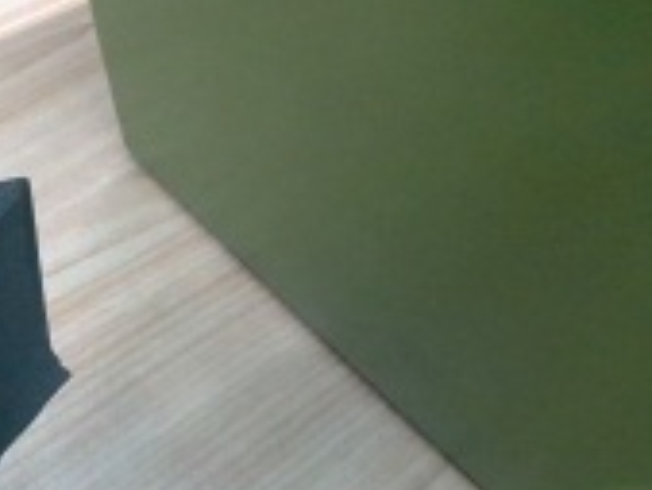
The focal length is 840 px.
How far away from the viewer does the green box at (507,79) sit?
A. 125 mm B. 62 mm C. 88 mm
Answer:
C
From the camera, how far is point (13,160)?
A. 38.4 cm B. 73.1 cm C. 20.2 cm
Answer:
C
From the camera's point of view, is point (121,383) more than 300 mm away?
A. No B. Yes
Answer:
A
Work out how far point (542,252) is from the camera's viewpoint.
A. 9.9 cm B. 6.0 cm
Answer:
A
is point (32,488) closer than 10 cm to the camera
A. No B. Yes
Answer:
A
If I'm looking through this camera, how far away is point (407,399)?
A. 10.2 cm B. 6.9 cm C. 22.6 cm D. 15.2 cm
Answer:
D
